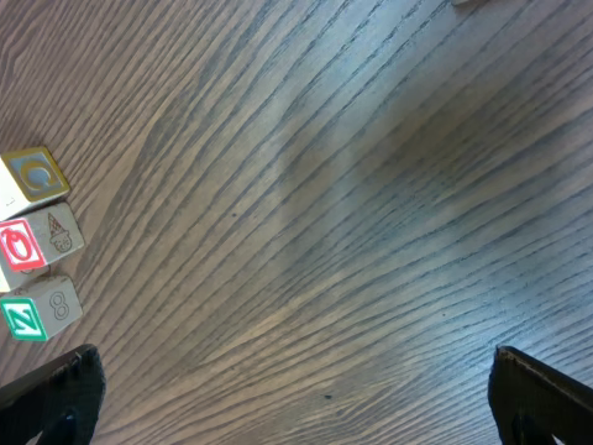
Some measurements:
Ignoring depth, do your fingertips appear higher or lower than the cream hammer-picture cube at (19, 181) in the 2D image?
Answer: lower
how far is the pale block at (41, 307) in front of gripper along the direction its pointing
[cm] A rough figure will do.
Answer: 13 cm
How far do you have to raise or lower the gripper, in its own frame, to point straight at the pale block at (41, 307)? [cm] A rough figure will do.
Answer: down by 8 cm
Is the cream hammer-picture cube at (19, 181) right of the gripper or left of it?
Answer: left
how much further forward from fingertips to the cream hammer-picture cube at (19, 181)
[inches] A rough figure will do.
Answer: 5 in
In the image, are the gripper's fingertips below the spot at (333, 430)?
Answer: no
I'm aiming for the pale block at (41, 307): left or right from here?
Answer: left
